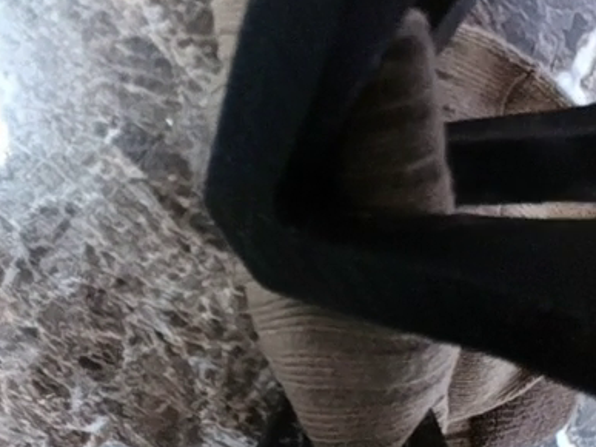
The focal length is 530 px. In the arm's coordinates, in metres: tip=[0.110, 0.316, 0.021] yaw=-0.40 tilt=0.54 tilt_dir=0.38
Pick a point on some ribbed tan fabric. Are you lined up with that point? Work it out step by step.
Ribbed tan fabric: pixel (361, 384)
Spot straight below the gripper: (315, 359)
Gap right in the picture ~ -0.004 m
Gap up in the picture ~ 0.012 m, ignoring height (the point only appears below the landing spot because of the viewpoint)
Picture right, in the arm's axes = (cos(yaw), sin(yaw)) = (cos(-0.40), sin(-0.40)) = (0.921, -0.389)
Picture up, in the arm's axes = (-sin(yaw), cos(yaw)) = (0.389, 0.921)
Move = gap right * picture right + gap up * picture up = -0.004 * (0.921, -0.389) + 0.012 * (0.389, 0.921) = (0.001, 0.013) m
Goal = tip + move = (0.110, 0.316) + (0.001, 0.013) = (0.111, 0.329) m
Length of the move = sqrt(0.001**2 + 0.013**2) = 0.013 m
Lined up (within 0.02 m)? 0.013 < 0.02, so yes
